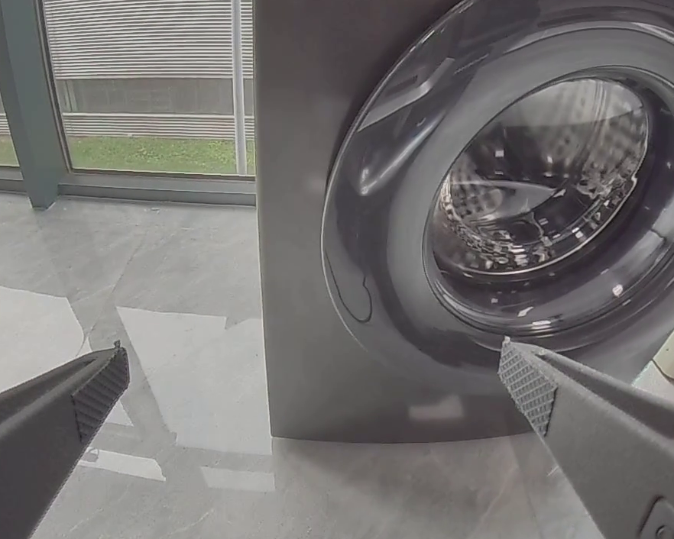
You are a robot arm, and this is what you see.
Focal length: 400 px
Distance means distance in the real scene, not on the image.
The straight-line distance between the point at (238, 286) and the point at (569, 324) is 0.68 m.
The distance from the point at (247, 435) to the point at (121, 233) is 0.67 m.
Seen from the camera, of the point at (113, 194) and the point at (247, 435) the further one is the point at (113, 194).
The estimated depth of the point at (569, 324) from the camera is 0.44 m.
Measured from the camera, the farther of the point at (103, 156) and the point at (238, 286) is the point at (103, 156).
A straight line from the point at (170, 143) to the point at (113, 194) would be 0.25 m long.
